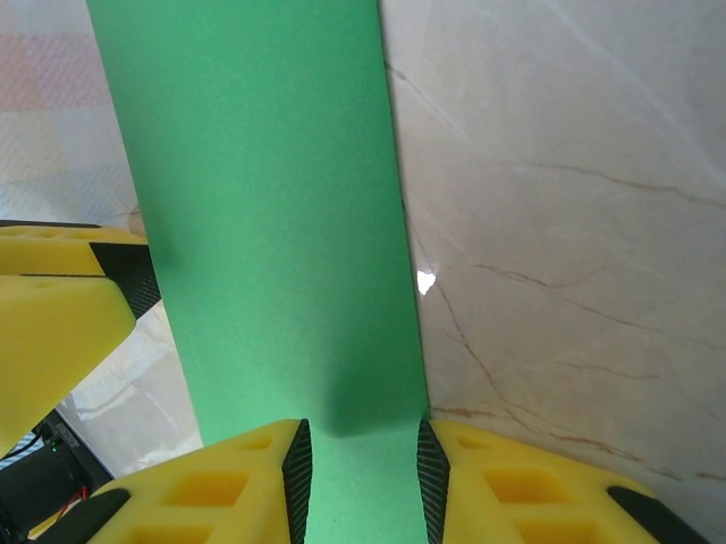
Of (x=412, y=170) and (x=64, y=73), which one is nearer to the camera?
(x=412, y=170)

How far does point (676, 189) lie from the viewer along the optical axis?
1.98 inches

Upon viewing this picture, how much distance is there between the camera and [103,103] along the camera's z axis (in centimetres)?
13.5

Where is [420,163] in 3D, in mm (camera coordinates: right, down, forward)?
(10, -17, 71)

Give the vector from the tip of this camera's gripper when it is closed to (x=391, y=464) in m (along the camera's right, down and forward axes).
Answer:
(0.006, 0.008, 0.009)

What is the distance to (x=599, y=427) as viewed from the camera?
6.7 cm

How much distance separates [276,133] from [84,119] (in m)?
0.101

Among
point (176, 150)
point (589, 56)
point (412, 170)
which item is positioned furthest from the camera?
point (176, 150)

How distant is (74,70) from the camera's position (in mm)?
140

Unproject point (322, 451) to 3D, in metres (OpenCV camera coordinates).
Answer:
(-0.009, 0.047, 0.116)

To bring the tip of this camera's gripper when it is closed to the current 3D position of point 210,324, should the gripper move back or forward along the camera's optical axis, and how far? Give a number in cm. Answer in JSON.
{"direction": "forward", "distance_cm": 3.9}

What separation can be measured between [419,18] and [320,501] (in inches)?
4.76

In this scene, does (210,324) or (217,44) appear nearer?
(217,44)

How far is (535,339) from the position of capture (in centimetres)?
6.9

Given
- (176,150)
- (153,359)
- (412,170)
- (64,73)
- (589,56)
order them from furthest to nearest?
(153,359)
(64,73)
(176,150)
(412,170)
(589,56)

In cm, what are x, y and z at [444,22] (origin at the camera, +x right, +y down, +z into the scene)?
(1.2, -3.4, 6.0)

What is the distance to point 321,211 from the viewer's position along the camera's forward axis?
0.285 feet

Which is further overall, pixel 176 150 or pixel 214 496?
pixel 176 150

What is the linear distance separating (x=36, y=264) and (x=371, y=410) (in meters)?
0.115

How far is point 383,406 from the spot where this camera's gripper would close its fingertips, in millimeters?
8

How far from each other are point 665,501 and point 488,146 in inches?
2.27

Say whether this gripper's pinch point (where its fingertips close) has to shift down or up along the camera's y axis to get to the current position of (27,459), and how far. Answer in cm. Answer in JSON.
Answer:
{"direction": "down", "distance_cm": 13.8}

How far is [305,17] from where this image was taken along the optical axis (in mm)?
74

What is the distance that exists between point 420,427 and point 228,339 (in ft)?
0.210

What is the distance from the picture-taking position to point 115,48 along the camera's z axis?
0.387 feet

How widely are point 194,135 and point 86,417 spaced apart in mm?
344

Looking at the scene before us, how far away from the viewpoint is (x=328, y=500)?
12.4cm
